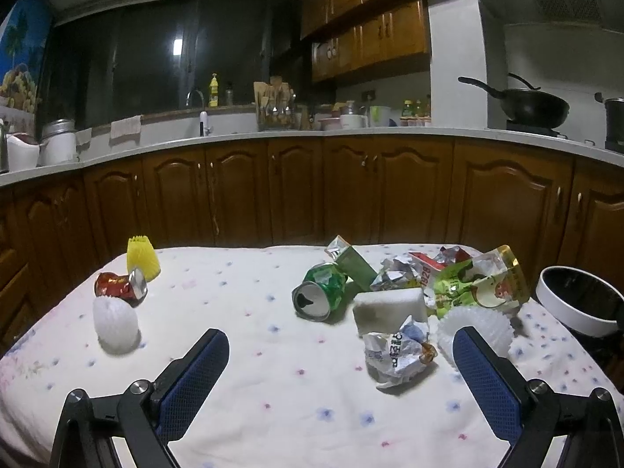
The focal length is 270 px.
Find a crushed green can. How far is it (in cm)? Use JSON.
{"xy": [316, 297], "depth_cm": 33.7}
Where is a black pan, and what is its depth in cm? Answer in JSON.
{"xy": [534, 108], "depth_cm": 71.3}
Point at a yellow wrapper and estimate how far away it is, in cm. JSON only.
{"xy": [143, 257], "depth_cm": 41.0}
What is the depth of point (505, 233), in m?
0.798
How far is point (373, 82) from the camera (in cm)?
183.0
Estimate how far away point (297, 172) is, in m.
1.568
